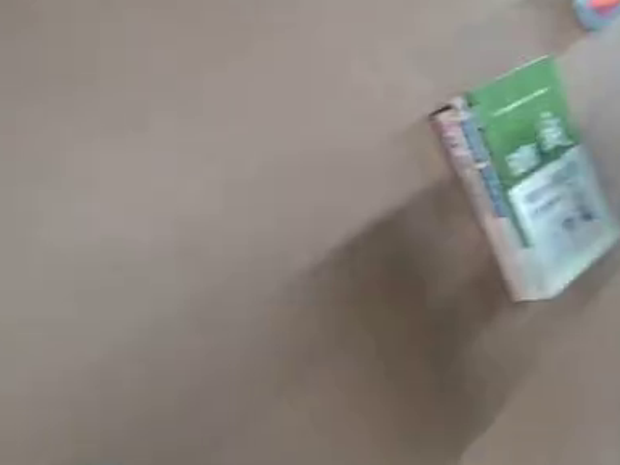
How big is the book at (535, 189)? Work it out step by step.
Physical size ~ 23.6 cm
Edge pixels: (489, 84), (575, 277)
Size in pixels = sqrt((575 - 489)**2 + (277 - 84)**2) = 211 px
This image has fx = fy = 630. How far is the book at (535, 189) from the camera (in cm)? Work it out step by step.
Distance = focal length * physical size / size in pixels = 630 * 23.6 / 211 = 70.5 cm
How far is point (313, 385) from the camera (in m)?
0.525
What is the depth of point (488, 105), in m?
0.651
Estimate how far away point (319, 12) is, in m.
0.591
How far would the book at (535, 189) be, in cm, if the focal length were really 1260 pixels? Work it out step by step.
Distance = focal length * physical size / size in pixels = 1260 * 23.6 / 211 = 140.9 cm
